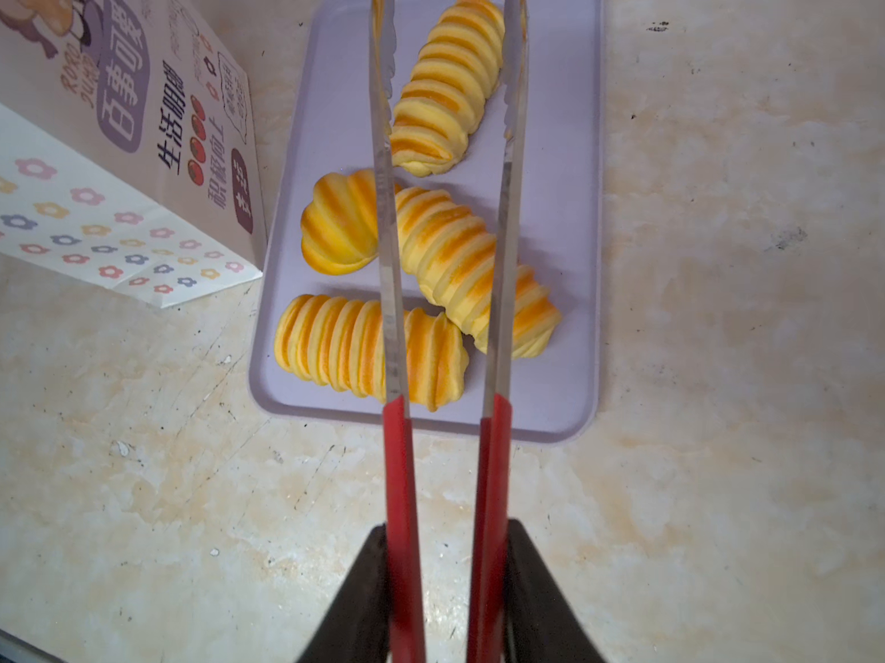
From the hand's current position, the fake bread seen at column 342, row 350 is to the left.
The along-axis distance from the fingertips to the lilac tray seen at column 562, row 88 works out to 303 millimeters.
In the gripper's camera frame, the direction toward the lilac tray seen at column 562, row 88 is up.
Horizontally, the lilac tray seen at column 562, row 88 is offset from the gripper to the right.
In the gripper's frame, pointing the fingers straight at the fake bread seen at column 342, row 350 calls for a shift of 68 millimeters left and 41 millimeters down.
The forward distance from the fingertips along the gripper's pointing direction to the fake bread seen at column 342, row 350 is 171 millimeters.
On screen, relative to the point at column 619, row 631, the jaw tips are higher.
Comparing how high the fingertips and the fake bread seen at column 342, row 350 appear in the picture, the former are lower.
